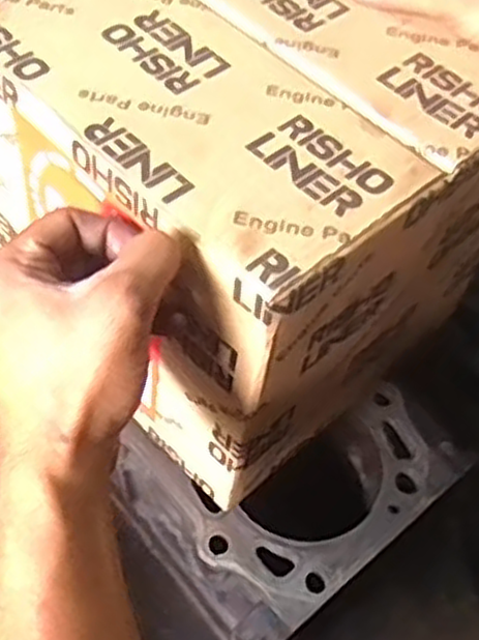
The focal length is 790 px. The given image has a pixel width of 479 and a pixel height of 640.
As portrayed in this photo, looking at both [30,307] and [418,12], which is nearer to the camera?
[30,307]

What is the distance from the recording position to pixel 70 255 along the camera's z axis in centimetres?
33.1

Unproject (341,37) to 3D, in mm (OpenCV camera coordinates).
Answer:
(53, -145, 402)

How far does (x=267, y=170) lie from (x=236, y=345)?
7.8 centimetres

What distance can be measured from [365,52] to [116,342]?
0.213m

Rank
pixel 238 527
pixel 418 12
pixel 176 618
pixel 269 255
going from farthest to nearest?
pixel 176 618 → pixel 238 527 → pixel 418 12 → pixel 269 255

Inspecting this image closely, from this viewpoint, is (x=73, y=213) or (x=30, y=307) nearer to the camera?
(x=30, y=307)

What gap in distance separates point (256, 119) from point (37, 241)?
0.118m

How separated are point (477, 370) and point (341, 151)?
1.589 feet

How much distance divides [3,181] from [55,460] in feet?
0.709

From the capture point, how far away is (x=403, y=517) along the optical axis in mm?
481

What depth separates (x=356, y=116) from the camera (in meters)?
0.370

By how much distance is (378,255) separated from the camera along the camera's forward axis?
0.351 meters

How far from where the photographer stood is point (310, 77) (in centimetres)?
38.3

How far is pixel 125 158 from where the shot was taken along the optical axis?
338 mm

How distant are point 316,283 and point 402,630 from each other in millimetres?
487

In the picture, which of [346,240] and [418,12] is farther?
[418,12]

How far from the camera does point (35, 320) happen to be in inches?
11.58

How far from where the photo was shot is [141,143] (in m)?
0.344

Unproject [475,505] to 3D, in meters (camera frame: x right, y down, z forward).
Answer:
(0.205, 0.161, 0.691)

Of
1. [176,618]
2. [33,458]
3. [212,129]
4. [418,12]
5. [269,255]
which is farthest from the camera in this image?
[176,618]

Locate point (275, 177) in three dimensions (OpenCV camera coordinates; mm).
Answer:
(16, -62, 340)

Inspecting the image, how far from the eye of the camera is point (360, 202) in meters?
0.336
